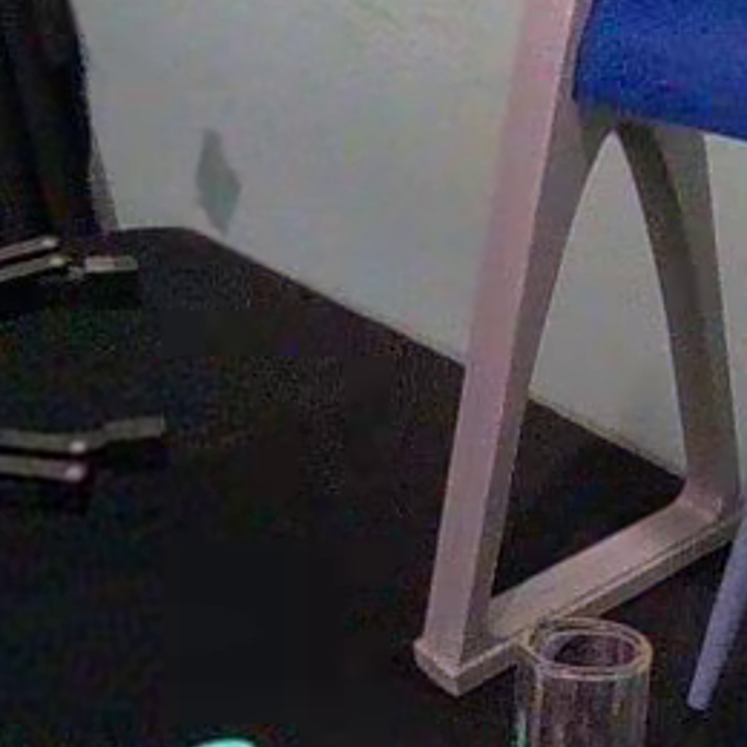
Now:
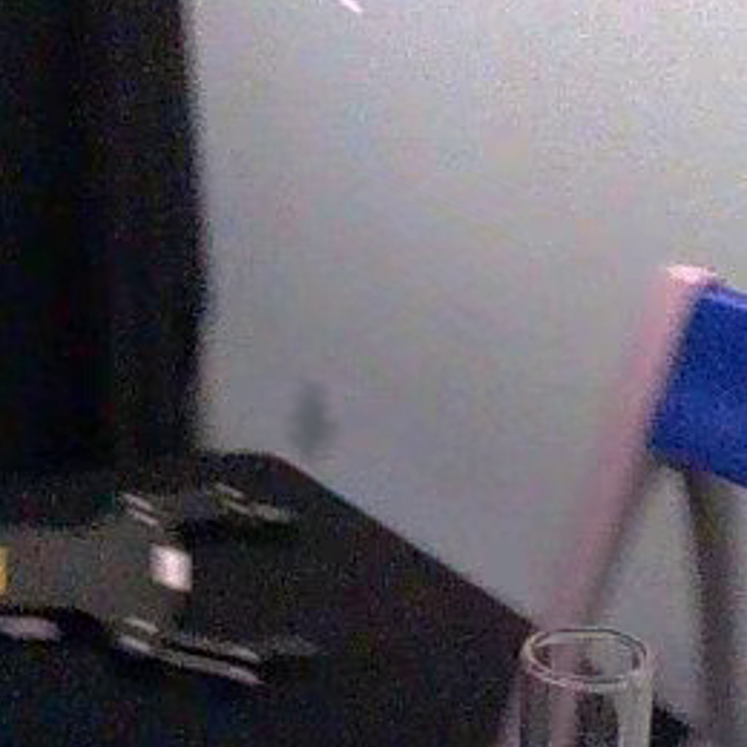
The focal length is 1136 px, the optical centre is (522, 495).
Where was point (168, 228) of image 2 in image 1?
out of view
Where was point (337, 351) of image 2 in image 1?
[225, 84]
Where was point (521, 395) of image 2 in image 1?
[436, 96]
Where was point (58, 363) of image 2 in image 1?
out of view
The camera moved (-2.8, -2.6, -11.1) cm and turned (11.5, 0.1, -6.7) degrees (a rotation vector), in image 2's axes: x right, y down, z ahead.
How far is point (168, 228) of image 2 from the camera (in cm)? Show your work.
In image 1: out of view, so can't triangulate
Depth: about 104.5 cm
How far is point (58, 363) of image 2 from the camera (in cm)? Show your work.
In image 1: out of view, so can't triangulate
Depth: about 106.0 cm
